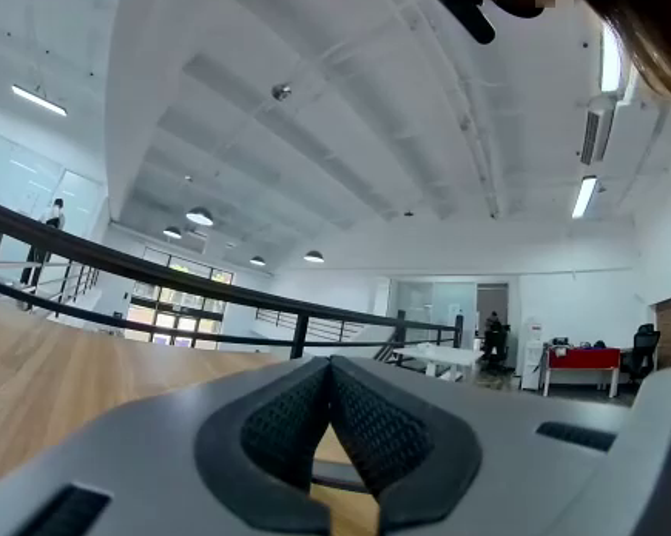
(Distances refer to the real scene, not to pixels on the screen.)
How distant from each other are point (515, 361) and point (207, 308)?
8.882 meters

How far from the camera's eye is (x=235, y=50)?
2057 mm

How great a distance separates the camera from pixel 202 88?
8.593 ft

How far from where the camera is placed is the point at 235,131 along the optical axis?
3.518 m

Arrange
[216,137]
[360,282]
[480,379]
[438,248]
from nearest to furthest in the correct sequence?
[216,137] < [480,379] < [438,248] < [360,282]

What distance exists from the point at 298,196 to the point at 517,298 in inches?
236.60

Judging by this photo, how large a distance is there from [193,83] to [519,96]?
176.96 inches

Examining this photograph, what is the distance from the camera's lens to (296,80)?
252.3 cm

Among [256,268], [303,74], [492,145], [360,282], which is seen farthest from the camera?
[256,268]

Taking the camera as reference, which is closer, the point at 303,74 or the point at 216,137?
the point at 303,74

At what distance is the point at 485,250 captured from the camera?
16.201 feet

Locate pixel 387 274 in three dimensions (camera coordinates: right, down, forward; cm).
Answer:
(141.1, 19.6, 621.7)

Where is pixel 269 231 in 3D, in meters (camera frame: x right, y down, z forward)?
(-2.132, -1.151, 7.249)

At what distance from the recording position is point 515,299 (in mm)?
5027

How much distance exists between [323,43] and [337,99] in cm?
84.9

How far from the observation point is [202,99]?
9.279 ft

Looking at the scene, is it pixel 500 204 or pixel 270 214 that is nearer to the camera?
pixel 500 204

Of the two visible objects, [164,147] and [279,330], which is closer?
[164,147]

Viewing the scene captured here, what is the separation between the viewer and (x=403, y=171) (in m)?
3.844

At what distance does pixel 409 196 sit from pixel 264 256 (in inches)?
196.61

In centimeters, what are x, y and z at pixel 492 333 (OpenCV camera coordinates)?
(408.2, 177.5, 540.8)

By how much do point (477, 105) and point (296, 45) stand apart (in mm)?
2349

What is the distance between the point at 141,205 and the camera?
5.876 m
